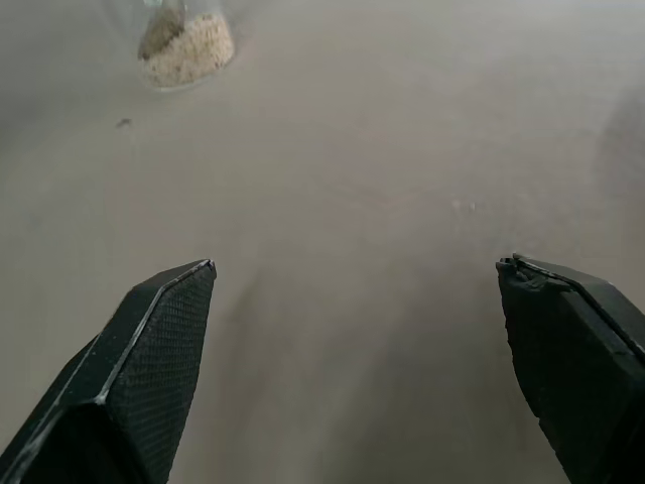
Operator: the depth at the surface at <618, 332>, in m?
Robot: 0.062 m
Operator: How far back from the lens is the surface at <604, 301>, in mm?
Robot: 67 mm
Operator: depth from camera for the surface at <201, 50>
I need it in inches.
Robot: 8.9 in
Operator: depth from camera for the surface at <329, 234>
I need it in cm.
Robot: 13.3 cm
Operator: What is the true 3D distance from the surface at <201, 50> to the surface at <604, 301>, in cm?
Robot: 23.1 cm
